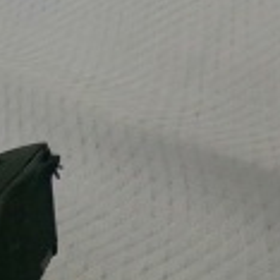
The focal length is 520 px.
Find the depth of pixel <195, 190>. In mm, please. 189 mm
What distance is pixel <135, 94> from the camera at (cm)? 21.9 cm
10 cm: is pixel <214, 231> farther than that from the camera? Yes
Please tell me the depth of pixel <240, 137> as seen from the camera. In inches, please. 7.7 in
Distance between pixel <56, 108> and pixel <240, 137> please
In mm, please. 79 mm
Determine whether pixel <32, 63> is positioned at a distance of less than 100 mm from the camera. No
